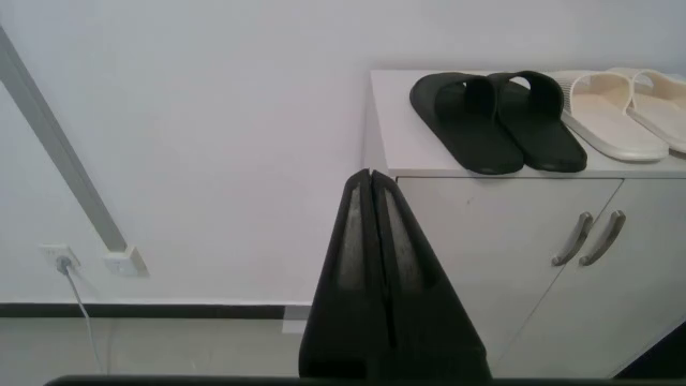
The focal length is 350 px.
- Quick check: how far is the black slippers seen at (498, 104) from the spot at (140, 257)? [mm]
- 862 mm.
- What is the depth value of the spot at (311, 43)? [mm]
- 567 mm.
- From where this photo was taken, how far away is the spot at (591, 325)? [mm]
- 576 mm.
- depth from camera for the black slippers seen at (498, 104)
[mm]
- 428 mm.
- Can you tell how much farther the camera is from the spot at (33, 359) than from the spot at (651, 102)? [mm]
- 486 mm.
